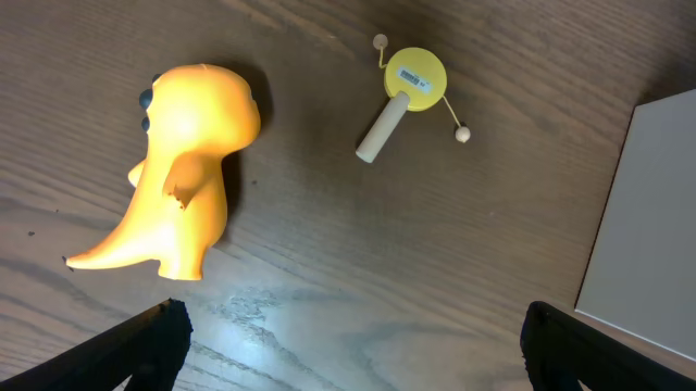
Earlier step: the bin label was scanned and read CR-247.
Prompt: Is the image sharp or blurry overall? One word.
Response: Sharp

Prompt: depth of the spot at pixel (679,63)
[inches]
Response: In this image, the depth of the spot at pixel (679,63) is roughly 12.2 in.

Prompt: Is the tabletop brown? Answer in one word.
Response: Yes

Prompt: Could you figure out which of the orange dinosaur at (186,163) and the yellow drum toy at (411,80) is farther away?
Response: Comparing the orange dinosaur at (186,163) with the yellow drum toy at (411,80), the object at greater depth is the yellow drum toy.

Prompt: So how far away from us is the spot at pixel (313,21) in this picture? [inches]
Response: The depth at the spot at pixel (313,21) is 11.0 in.

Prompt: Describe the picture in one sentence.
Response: An orange dinosaur toy and a small yellow rattle drum lie on a wooden surface, with a pale flat-sided object at the right edge and dark gripper fingers at the bottom.

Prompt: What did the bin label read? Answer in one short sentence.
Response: The bin label read CR-247.

